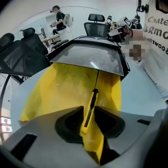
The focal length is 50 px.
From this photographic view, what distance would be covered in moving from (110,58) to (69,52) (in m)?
0.12

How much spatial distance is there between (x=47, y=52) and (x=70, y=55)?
1.14m

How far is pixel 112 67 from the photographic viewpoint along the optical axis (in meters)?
0.10

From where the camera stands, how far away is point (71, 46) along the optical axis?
16.0cm

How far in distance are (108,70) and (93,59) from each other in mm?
43

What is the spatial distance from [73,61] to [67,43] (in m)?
0.12

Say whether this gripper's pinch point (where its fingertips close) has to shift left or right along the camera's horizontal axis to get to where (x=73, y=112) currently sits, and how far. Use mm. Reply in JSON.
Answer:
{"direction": "left", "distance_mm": 37}

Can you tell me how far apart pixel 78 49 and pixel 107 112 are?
17.4 centimetres

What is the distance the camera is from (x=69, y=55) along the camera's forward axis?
127mm

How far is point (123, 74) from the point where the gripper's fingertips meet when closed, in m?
0.10

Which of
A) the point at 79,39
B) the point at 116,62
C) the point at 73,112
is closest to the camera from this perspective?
the point at 73,112

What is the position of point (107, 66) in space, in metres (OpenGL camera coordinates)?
(0.051, 0.039, -0.099)

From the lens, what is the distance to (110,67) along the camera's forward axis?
0.321ft

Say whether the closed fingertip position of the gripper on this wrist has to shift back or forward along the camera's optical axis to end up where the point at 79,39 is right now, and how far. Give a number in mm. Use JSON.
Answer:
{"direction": "forward", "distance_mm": 59}

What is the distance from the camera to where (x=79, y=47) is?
14.1 cm

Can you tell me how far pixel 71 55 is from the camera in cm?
13.1

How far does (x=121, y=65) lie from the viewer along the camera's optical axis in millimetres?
99

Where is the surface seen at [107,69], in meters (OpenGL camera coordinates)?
(0.050, 0.032, -0.096)

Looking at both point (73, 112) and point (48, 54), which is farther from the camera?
point (48, 54)

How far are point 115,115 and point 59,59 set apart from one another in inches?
6.75

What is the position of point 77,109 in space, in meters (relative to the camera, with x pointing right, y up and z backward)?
(-0.011, -0.046, -0.083)

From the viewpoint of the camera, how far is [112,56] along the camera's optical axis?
4.40 inches

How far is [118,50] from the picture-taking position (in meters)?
0.12

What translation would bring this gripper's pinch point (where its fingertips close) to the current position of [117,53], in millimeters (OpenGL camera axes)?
(81, 146, -9)

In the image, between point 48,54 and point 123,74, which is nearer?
point 123,74

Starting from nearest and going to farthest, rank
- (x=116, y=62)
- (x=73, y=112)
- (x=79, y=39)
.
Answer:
(x=73, y=112) → (x=116, y=62) → (x=79, y=39)

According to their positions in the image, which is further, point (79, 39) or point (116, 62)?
point (79, 39)
